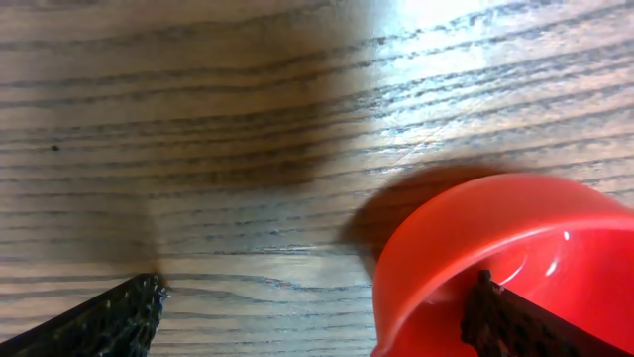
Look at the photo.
**Question:** Is the red cup to your left, gripper-wise? Yes or no?
**Answer:** no

